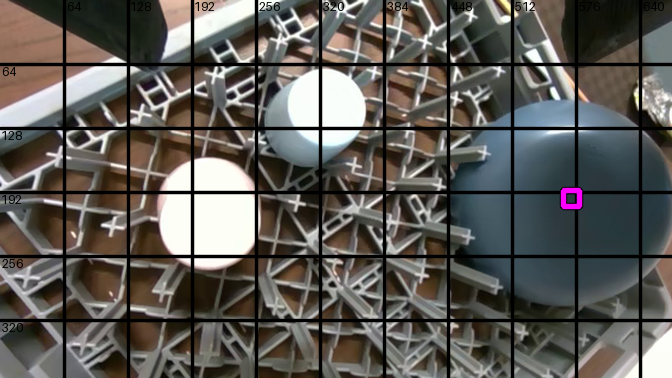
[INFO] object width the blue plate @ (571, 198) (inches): 6.6
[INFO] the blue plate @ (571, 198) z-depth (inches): 13.0
